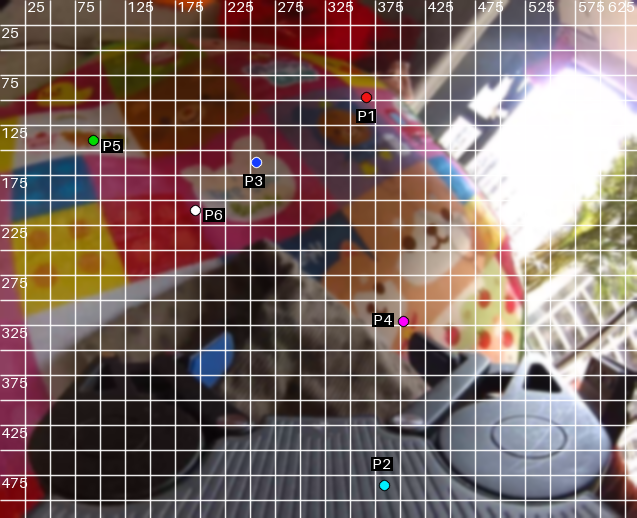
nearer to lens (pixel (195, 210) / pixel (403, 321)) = pixel (195, 210)
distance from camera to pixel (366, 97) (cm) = 47.4
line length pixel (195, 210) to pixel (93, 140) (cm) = 19.8
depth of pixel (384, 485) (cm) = 4.3
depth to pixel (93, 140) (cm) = 28.2
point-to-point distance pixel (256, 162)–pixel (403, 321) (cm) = 28.3
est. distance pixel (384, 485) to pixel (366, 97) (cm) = 55.2
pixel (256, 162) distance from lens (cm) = 38.4
